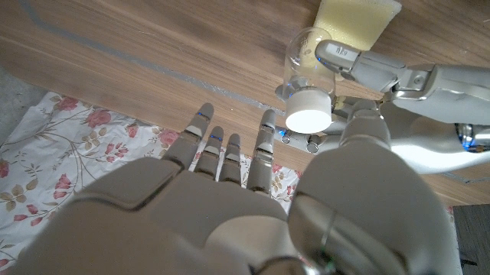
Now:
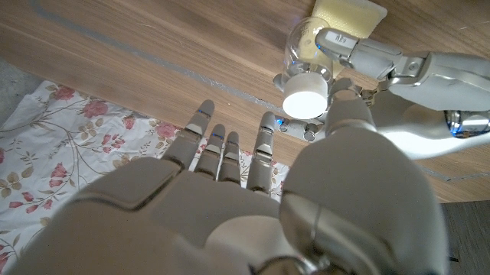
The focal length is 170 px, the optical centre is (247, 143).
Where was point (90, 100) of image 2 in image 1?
[93, 109]
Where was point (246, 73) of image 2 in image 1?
[249, 78]
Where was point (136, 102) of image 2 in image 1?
[138, 110]
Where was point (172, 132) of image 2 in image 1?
[175, 139]
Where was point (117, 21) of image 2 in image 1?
[115, 30]
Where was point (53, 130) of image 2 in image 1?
[57, 141]
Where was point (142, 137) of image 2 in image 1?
[145, 145]
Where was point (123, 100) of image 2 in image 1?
[126, 109]
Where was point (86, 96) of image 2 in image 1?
[89, 106]
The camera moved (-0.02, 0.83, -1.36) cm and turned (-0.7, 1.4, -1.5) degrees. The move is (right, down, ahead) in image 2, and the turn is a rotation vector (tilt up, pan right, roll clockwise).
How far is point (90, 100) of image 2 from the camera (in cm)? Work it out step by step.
Match in image 1: (93, 109)
Lens distortion: small
With the camera's turn undone = (93, 109) rotated by (0.7, -1.4, 1.5) degrees = (86, 102)
Parallax in x = 86 - 90 = -4 px, too small to triangulate
Estimated depth ≈ 51.0 cm
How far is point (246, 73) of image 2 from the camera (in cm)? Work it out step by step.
Match in image 1: (249, 78)
Lens distortion: small, but non-square pixels can throw off triangulation
Estimated depth ≈ 32.1 cm
